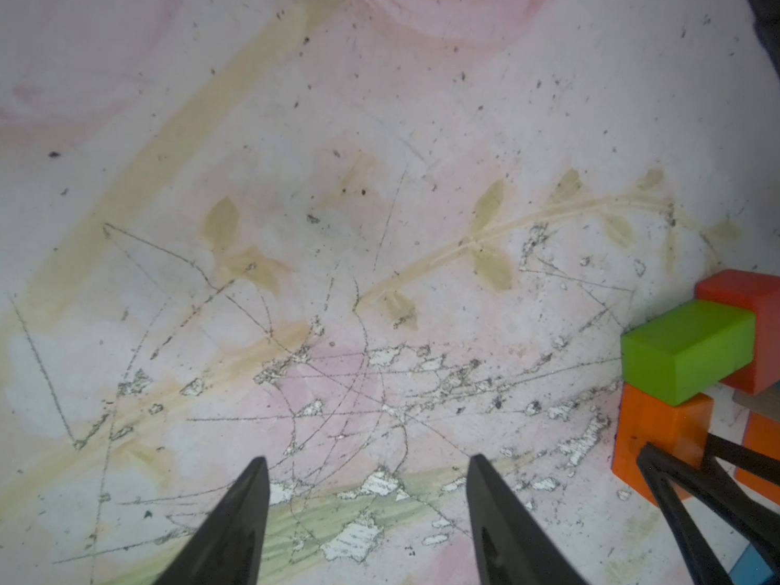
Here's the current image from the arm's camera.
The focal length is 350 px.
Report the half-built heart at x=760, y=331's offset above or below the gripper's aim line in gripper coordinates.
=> Shift 23 mm down.
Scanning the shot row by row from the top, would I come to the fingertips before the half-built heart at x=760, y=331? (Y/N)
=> N.
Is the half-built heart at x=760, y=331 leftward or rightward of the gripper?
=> Confirmed: right.
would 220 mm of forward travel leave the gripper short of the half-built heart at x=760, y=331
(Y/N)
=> N
